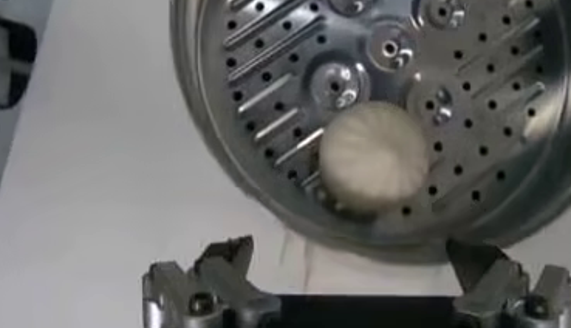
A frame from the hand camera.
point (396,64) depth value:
15 inches
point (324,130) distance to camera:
14 inches
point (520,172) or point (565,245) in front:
Point (520,172)
